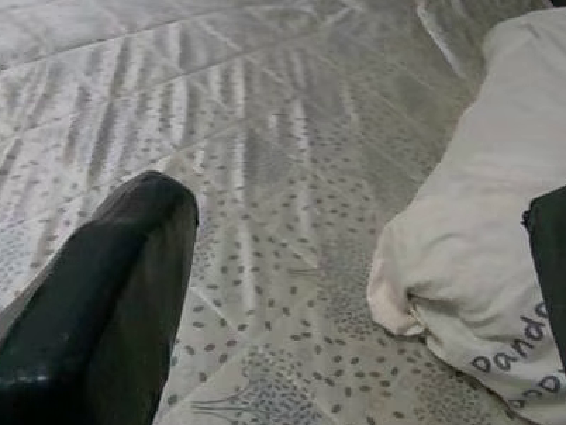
Query: What distance separates pixel (x=358, y=266) from the camera?
Result: About 0.546 metres.
Query: please estimate depth for pixel (x=282, y=180)
Result: About 0.598 metres.
Query: What distance separates pixel (x=287, y=398) from the camera?
Result: About 0.443 metres.
Query: Depth reading at pixel (x=287, y=30)?
Result: About 0.804 metres.
Query: Between pixel (x=287, y=30) and pixel (x=282, y=180), what's the distance?
Result: About 0.307 metres.
